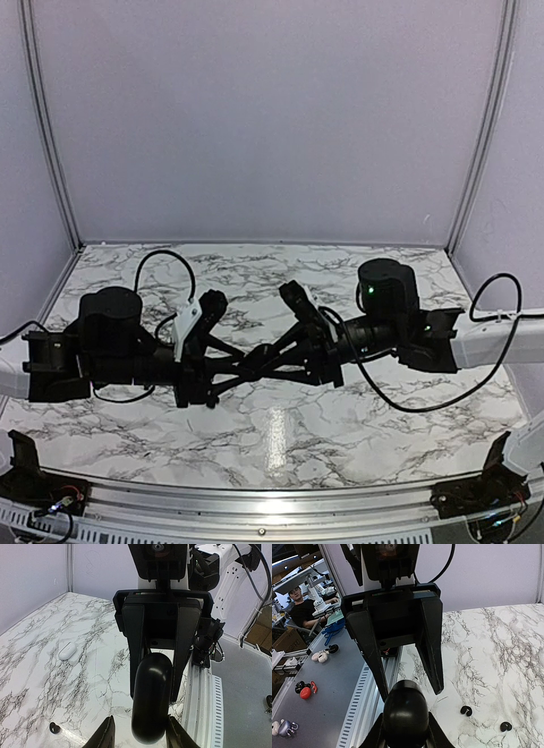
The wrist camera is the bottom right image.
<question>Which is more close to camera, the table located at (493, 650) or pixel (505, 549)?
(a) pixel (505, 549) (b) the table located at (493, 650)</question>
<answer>b</answer>
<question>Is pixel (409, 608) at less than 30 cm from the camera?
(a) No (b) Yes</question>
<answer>b</answer>
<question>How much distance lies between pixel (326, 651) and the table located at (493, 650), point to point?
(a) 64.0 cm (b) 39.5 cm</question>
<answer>a</answer>
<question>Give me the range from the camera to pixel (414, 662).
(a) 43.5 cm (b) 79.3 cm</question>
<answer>a</answer>
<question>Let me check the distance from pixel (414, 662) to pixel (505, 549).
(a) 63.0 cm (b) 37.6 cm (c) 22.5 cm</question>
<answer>a</answer>
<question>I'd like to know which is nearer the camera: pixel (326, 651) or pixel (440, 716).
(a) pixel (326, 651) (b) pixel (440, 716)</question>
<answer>b</answer>
